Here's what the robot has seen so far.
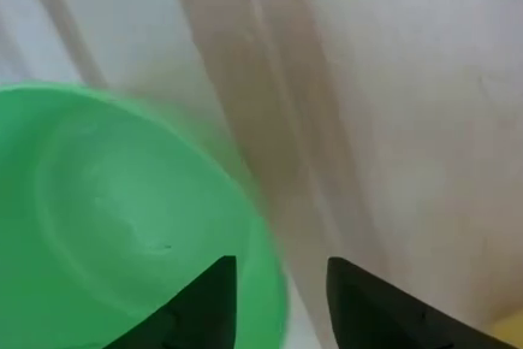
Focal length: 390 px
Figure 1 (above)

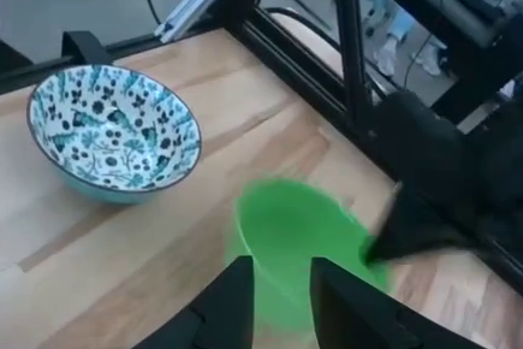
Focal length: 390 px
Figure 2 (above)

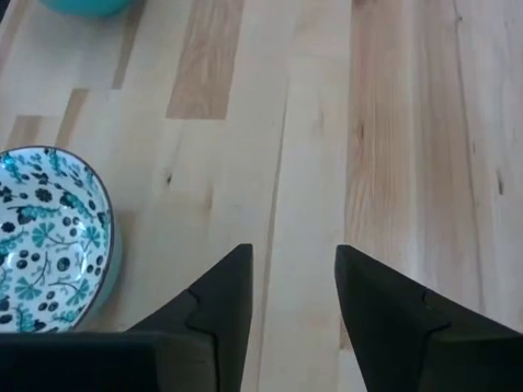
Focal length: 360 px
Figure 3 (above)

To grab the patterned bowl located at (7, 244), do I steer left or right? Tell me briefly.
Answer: Easy: left.
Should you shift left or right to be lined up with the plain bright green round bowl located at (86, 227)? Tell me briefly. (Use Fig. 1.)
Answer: Should be left.
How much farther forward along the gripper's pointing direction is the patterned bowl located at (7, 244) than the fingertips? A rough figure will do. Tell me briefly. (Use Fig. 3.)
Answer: 11 cm or so.
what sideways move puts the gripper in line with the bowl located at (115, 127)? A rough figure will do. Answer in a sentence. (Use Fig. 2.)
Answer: My estimate is 12 cm left.
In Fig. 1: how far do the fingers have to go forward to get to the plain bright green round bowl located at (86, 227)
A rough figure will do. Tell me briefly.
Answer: Around 4 cm forward.
